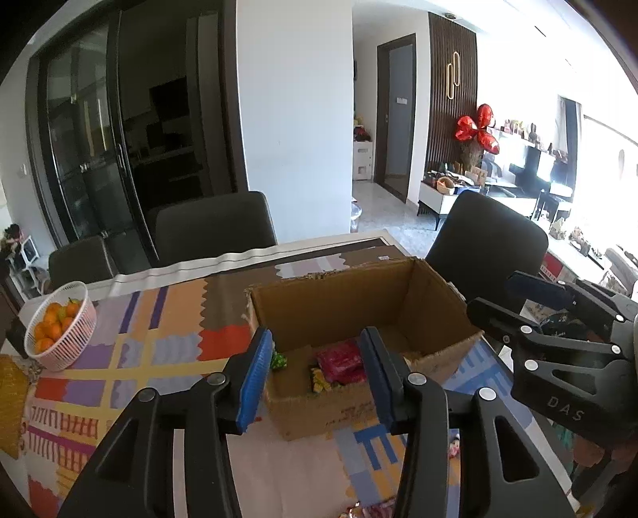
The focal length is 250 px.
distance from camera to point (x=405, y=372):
82 millimetres
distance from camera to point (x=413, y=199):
2503 millimetres
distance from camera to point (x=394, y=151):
3108 millimetres
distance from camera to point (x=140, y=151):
2456 millimetres
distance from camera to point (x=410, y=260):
314 millimetres
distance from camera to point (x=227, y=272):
548 millimetres
